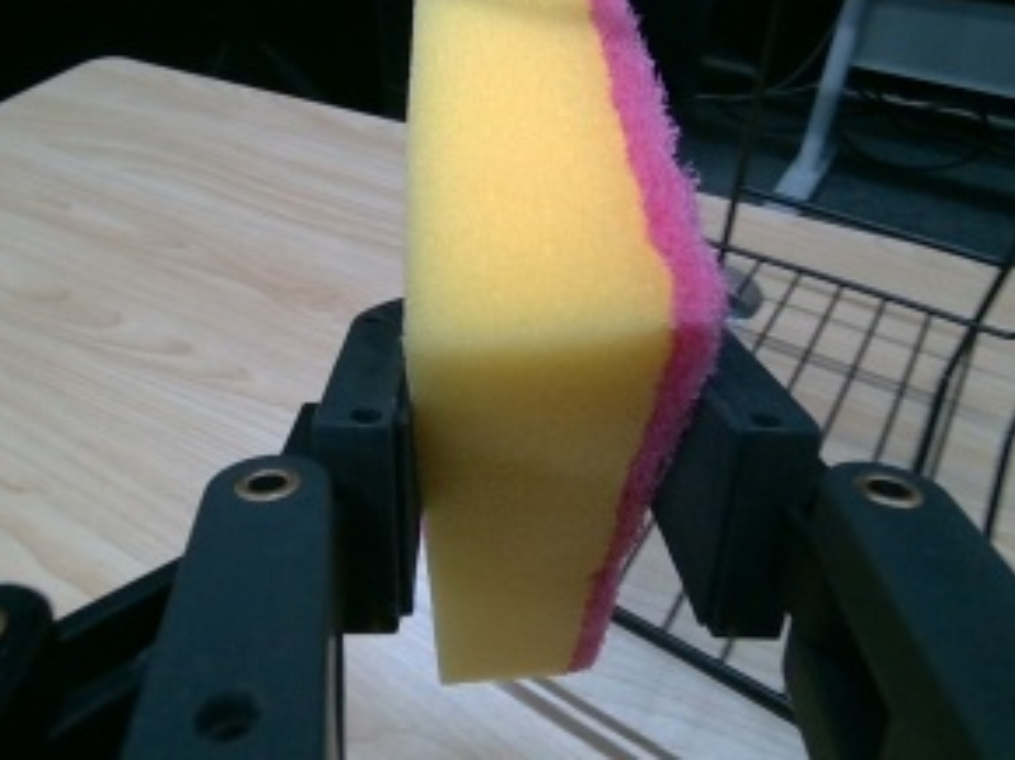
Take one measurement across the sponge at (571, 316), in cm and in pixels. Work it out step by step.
Actual size ≈ 3.0 cm
Edge pixels: (406, 334), (723, 301)
Size in pixels = √((723 - 406)² + (334 - 301)²) = 319 px
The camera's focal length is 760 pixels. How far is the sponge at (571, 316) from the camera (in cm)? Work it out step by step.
Depth = focal length · actual size / size in pixels = 760 · 3.0 / 319 = 7.1 cm
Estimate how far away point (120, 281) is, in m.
0.410
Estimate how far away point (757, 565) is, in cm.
7.9
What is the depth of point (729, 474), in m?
0.075
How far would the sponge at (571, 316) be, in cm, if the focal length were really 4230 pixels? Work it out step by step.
Depth = focal length · actual size / size in pixels = 4230 · 3.0 / 319 = 39.8 cm
